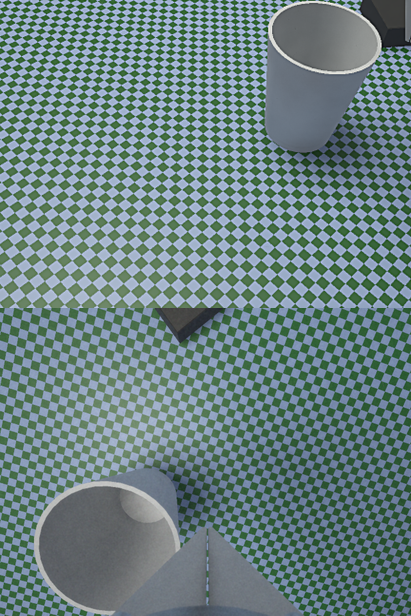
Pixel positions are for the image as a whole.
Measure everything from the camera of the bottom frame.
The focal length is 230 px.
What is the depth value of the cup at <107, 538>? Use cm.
20.7cm
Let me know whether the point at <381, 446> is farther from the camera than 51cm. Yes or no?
No
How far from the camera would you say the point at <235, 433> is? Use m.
0.244m
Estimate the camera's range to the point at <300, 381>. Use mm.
236mm
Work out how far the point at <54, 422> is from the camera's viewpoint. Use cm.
23.8cm
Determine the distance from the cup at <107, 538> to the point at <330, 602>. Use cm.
26.8cm
